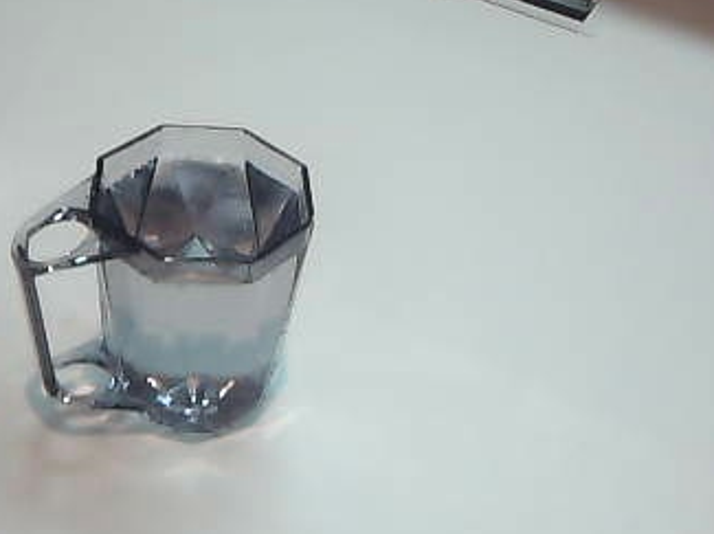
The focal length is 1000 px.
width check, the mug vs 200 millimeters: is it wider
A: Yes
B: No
B: No
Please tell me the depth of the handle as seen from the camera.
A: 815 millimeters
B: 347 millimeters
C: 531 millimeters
B: 347 millimeters
